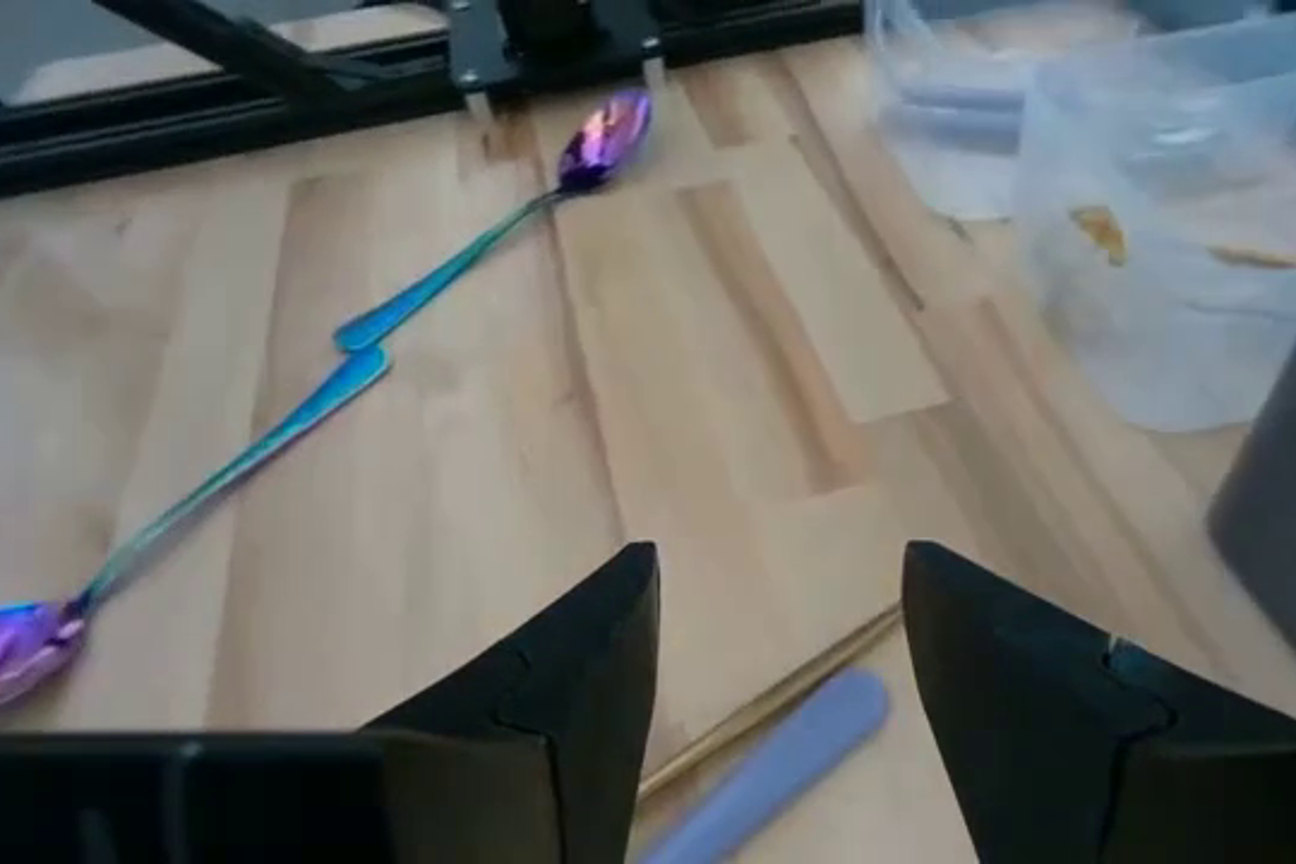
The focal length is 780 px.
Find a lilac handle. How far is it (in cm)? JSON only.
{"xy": [846, 709], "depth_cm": 22.7}
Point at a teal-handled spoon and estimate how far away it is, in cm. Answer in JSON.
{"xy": [606, 145], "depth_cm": 39.4}
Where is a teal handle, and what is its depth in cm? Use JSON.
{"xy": [366, 363], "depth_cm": 33.4}
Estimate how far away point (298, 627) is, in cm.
25.8
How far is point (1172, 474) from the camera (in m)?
0.275
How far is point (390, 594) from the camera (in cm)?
26.4
